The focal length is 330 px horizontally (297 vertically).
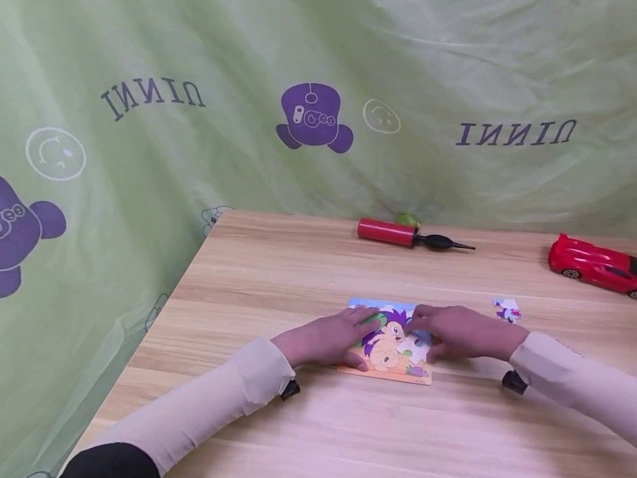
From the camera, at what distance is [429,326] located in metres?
0.48

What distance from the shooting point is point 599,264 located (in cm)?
55.3

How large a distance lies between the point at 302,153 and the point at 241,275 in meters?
0.29

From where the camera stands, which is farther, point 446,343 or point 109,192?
point 109,192

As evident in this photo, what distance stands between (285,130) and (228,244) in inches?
12.06

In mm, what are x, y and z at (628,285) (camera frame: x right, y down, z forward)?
(545, 91, 532)

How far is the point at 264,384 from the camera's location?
1.348 ft

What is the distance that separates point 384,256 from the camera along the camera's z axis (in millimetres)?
670

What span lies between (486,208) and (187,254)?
65.7 cm

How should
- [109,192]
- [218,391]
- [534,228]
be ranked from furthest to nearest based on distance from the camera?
[534,228] > [109,192] > [218,391]

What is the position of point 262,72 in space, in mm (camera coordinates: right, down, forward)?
(-86, -287, 516)

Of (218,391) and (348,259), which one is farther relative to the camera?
(348,259)

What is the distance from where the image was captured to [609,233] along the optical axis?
1.953ft

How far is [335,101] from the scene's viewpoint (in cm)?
53.6

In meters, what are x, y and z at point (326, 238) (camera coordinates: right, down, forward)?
(0.019, -0.001, 0.730)

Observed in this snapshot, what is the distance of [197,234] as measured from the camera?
81.4 centimetres

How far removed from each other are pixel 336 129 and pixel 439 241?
0.33m

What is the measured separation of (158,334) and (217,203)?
0.35m

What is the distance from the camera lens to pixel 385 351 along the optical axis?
53.2 centimetres

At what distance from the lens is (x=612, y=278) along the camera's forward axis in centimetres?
54.3

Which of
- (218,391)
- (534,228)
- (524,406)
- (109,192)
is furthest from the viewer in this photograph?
(534,228)

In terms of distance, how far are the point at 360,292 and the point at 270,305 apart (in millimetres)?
169

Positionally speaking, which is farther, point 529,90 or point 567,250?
point 567,250
